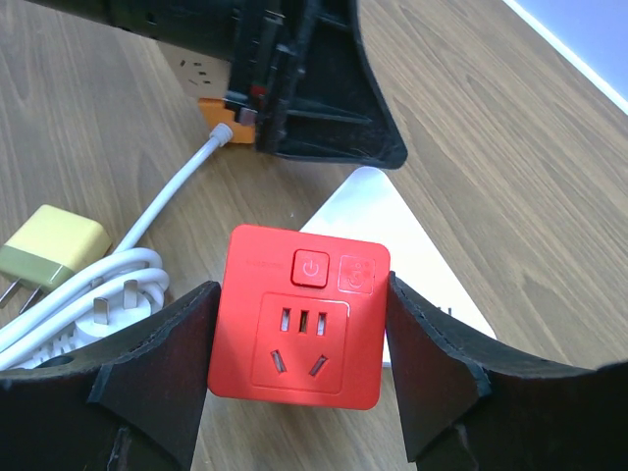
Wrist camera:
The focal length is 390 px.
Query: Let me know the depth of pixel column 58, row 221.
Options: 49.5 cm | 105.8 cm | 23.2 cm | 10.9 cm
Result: 23.2 cm
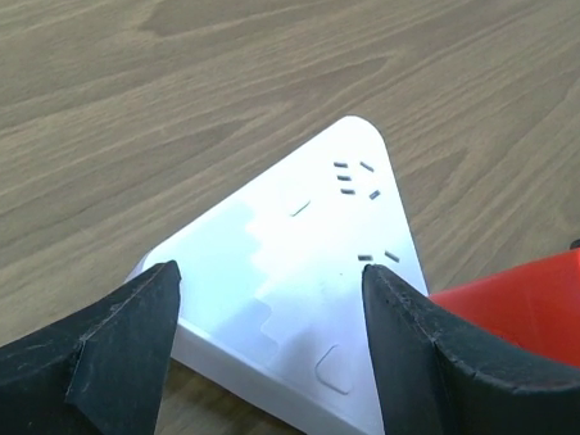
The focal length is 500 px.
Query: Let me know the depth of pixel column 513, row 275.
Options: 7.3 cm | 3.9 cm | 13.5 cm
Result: 13.5 cm
